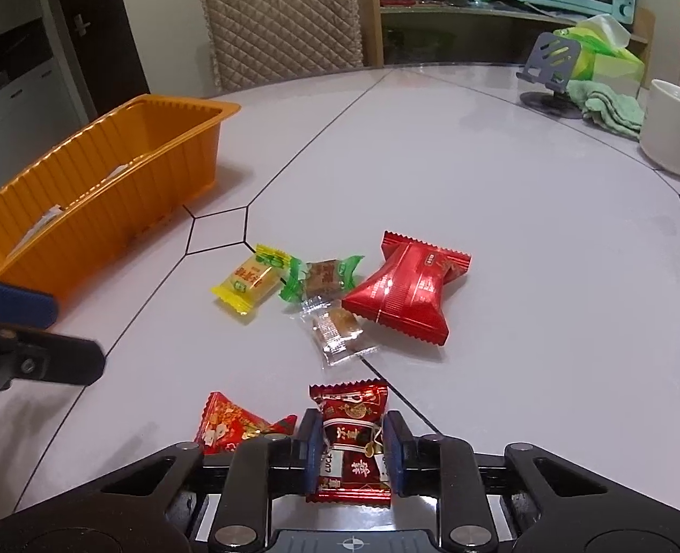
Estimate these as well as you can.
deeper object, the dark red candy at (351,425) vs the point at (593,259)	point at (593,259)
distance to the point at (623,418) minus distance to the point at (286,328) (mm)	-64
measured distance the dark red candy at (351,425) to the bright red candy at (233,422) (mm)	46
